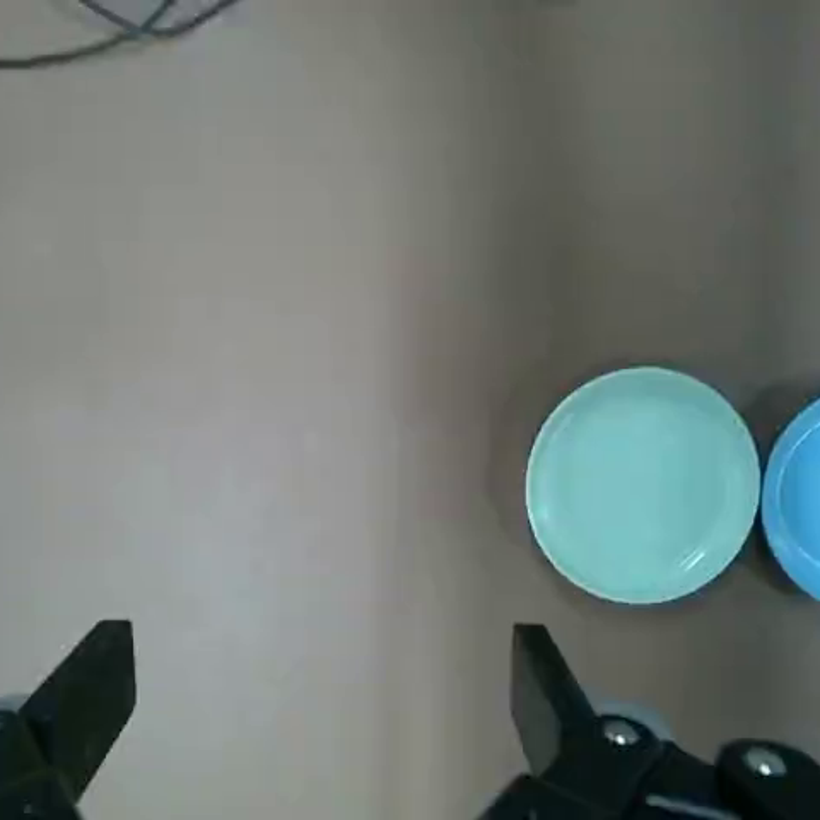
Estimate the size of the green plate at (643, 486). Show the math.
Real size ≈ 20.4 cm
Edge pixels: (642, 366), (642, 603)
Size in the image = 603 − 366 = 237 px
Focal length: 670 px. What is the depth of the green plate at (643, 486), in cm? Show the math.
Depth = focal length × real size ÷ size in the image = 670 × 20.4 ÷ 237 = 57.7 cm
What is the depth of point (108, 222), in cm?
56.9
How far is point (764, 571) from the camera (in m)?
0.584
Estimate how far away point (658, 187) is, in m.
0.570
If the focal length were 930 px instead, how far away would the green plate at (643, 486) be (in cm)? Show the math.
Depth = focal length × real size ÷ size in the image = 930 × 20.4 ÷ 237 = 80.1 cm
